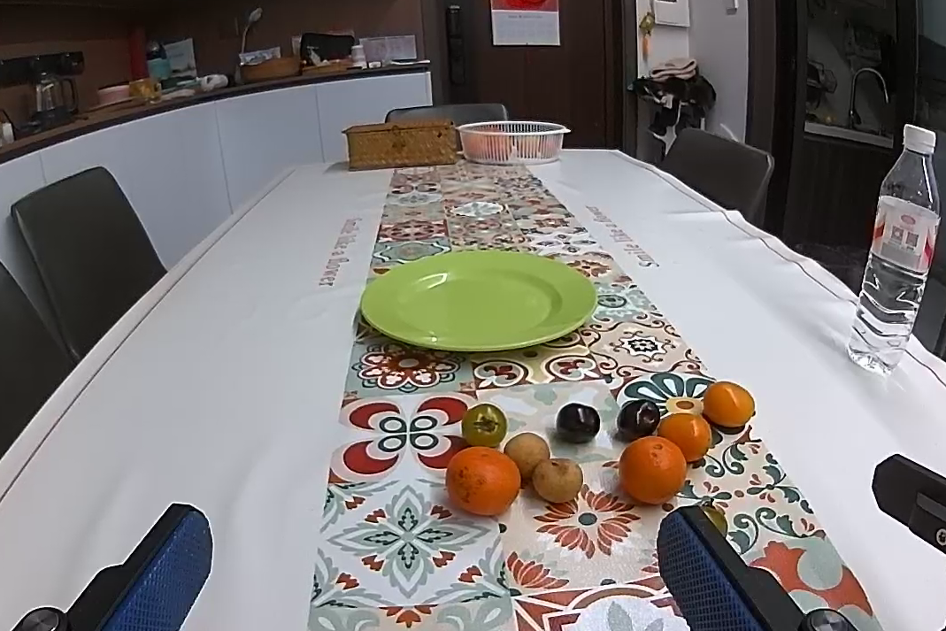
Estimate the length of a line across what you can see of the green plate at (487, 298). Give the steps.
Physical size ≈ 21.6 cm
Edge pixels: (362, 300), (596, 300)
Size in pixels = 596 - 362 = 234 px
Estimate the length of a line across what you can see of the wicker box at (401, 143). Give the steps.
Physical size ≈ 25.1 cm
Edge pixels: (348, 147), (457, 140)
Size in pixels = √((457 - 348)² + (147 - 140)²) = 109 px
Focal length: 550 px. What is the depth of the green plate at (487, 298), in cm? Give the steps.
Depth = focal length · physical size / size in pixels = 550 · 21.6 / 234 = 50.8 cm
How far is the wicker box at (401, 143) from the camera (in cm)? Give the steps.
Depth = focal length · physical size / size in pixels = 550 · 25.1 / 109 = 126.7 cm
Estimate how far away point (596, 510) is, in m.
0.288
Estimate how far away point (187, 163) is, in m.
1.690
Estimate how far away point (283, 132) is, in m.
2.018
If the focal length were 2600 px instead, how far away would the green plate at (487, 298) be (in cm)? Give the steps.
Depth = focal length · physical size / size in pixels = 2600 · 21.6 / 234 = 240.0 cm
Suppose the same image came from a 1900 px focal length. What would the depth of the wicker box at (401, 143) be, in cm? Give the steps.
Depth = focal length · physical size / size in pixels = 1900 · 25.1 / 109 = 437.5 cm
